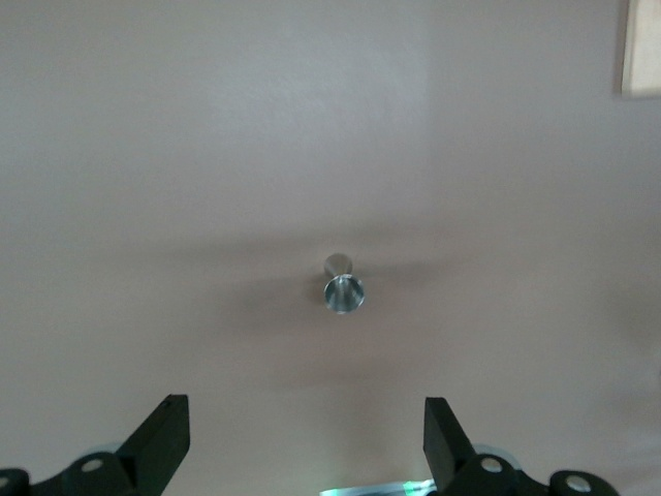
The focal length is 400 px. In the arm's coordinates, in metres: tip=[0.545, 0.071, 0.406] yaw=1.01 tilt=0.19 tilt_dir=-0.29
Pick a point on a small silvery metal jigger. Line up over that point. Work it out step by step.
Small silvery metal jigger: at (343, 293)
Where the gripper would land: (310, 218)
Error right in the image ~ 0.037 m
Error up in the image ~ -0.074 m
Image right, in the arm's axes = (cos(yaw), sin(yaw)) = (cos(1.01), sin(1.01)) = (0.532, 0.847)
Image up, in the arm's axes = (-sin(yaw), cos(yaw)) = (-0.847, 0.532)
Move = error right * image right + error up * image up = 0.037 * (0.532, 0.847) + (-0.074) * (-0.847, 0.532) = (0.082, -0.008) m
Goal = tip + move = (0.545, 0.071) + (0.082, -0.008) = (0.627, 0.063) m
Distance to move = sqrt(0.082**2 + (-0.008)**2) = 0.082 m
Lined up to begin with (within 0.02 m)? 0.082 >= 0.02, so no
